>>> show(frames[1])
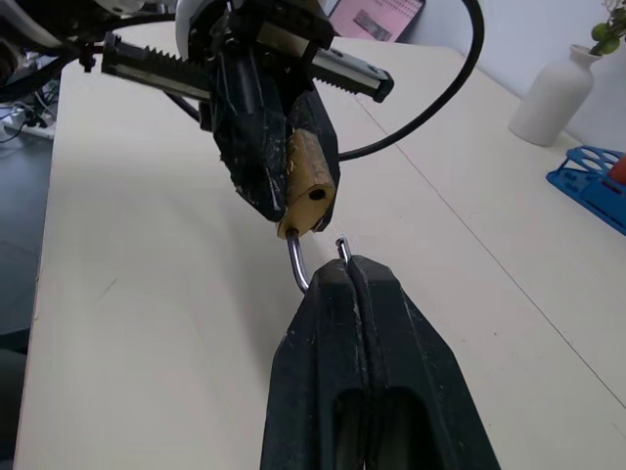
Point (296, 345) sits 3 inches from the camera.
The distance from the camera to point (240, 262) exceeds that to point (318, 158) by 7 inches.
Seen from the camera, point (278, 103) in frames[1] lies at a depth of 5 inches.
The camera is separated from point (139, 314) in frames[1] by 10 inches.
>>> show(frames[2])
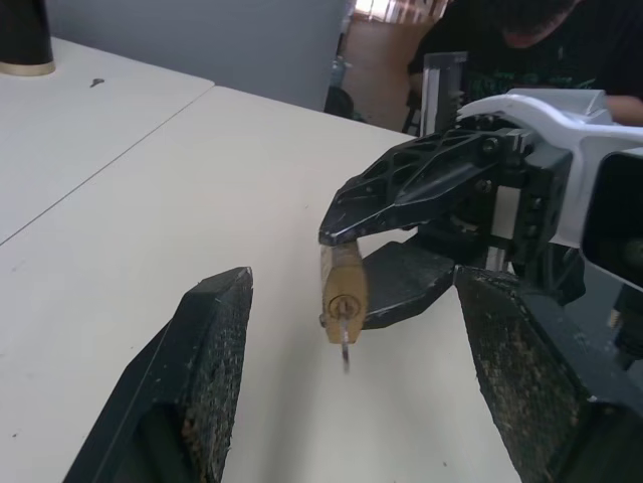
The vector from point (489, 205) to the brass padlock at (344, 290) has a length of 3 inches.
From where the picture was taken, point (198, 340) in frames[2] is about 3 inches away.
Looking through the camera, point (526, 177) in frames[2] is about 5 inches away.
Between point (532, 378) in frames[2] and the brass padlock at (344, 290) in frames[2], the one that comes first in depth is point (532, 378) in frames[2].
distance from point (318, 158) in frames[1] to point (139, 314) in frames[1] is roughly 8 inches
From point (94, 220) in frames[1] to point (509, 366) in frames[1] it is 13 inches.
